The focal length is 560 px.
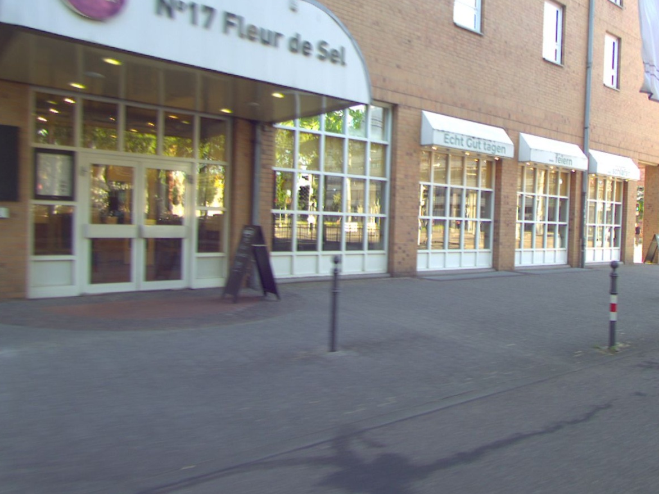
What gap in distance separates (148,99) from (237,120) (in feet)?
5.63

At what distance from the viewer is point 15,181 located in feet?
26.5

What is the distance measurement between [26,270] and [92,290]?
3.12 ft

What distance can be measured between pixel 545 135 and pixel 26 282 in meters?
13.2

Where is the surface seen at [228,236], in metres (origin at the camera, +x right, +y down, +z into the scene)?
(-1.79, -0.18, 10.26)

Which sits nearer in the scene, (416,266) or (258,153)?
(258,153)

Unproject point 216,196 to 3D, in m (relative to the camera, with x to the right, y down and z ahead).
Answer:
(-2.20, -0.96, 11.23)

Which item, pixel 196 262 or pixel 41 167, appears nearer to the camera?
pixel 41 167

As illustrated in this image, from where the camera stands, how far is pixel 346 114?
11.7 m

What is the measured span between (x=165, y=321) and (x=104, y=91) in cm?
350

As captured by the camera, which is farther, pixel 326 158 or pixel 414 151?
pixel 414 151

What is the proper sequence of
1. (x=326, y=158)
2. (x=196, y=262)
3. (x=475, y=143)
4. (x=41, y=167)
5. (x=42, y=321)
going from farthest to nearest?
(x=475, y=143) → (x=326, y=158) → (x=196, y=262) → (x=41, y=167) → (x=42, y=321)

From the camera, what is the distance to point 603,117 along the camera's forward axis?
58.4ft

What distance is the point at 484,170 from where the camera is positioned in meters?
14.6

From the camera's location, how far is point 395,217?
40.5 ft

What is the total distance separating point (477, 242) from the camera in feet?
47.4

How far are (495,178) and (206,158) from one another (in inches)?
299

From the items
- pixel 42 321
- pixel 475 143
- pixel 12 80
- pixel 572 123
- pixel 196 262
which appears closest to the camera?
pixel 42 321

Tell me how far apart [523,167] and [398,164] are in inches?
203

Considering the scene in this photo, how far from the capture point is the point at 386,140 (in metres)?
12.3

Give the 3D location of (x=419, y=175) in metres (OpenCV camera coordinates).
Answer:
(2.16, -1.63, 13.09)

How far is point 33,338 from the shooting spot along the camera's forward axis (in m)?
6.05

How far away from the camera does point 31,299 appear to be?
8.41 meters
